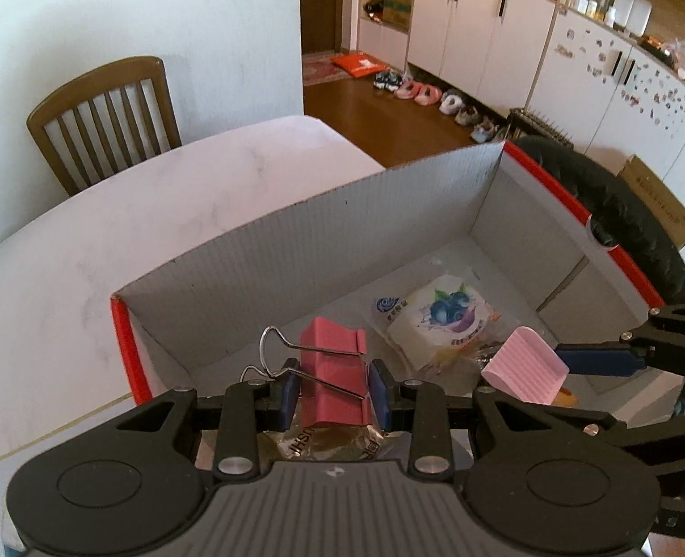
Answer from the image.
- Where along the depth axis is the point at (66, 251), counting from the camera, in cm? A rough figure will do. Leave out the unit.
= 28
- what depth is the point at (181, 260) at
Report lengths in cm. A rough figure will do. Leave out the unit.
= 14
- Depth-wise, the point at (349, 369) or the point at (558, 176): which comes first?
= point at (349, 369)
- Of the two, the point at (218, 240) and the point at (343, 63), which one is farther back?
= point at (343, 63)
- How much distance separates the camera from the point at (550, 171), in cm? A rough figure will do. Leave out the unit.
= 39
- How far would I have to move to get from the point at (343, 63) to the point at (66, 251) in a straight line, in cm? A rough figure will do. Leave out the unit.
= 258
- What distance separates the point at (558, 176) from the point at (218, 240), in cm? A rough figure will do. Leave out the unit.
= 46
